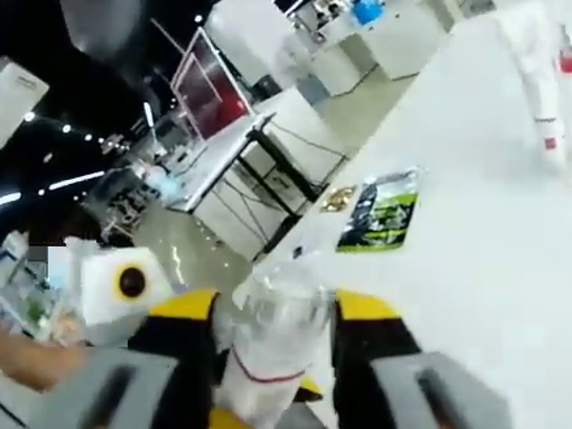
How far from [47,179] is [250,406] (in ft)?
19.20

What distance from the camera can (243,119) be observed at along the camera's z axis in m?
0.57

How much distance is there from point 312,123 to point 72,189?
4.73 metres

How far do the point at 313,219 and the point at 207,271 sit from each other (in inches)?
85.19

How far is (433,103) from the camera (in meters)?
0.48

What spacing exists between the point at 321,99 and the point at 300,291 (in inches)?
177.12

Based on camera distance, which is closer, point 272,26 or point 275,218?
point 275,218

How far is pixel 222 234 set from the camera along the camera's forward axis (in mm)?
1968

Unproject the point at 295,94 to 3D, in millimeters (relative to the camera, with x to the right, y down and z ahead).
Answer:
(78, -910, 1944)

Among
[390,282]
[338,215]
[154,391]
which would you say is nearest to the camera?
[154,391]

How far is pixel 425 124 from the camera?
458mm

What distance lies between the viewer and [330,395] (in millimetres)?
235

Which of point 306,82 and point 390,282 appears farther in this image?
point 306,82

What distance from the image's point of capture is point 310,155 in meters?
2.14

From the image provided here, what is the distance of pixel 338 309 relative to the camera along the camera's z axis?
104 mm

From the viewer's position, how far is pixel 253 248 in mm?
2079

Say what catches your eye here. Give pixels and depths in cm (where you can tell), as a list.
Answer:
- clear cap (279, 318)
- white bottle (266, 378)
- green printed packet (383, 210): 38.8 cm

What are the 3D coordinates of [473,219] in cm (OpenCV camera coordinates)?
(21.7, 1.5, 26.3)
